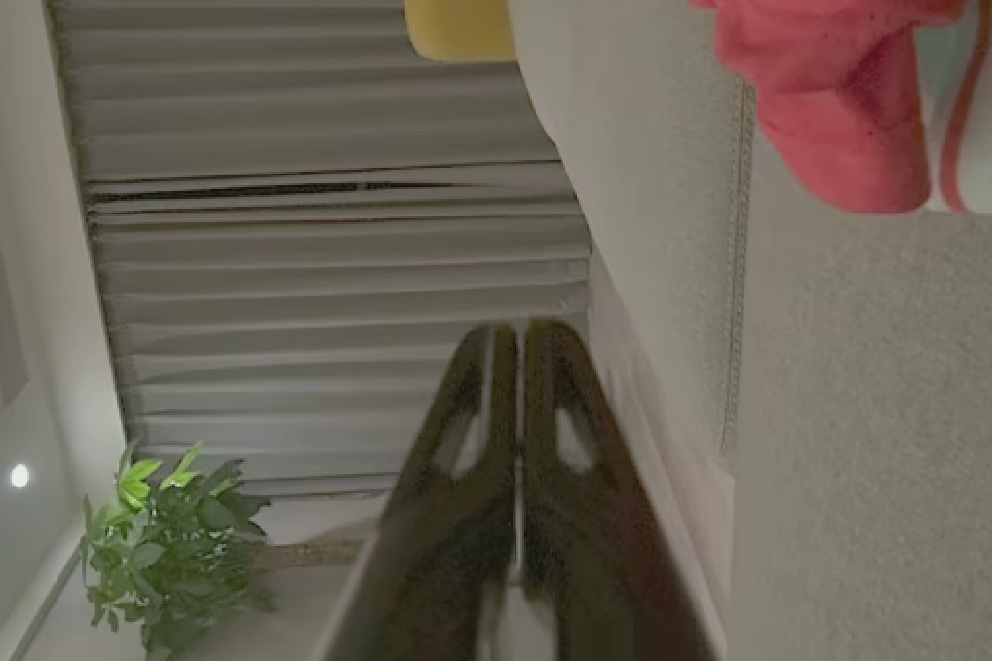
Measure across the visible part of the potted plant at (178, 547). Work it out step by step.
Physical size ≈ 73.4 cm
Opposite edges: (94, 615), (247, 493)
Apparent size = sqrt((247 - 94)^2 + (615 - 493)^2) = 196 px
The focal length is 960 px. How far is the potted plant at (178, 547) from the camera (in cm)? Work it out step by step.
Depth = focal length * physical size / apparent size = 960 * 73.4 / 196 = 359.5 cm
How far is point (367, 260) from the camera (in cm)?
396.8
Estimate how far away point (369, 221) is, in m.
3.91
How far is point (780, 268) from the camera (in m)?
0.34
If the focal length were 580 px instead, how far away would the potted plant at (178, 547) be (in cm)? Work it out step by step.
Depth = focal length * physical size / apparent size = 580 * 73.4 / 196 = 217.2 cm
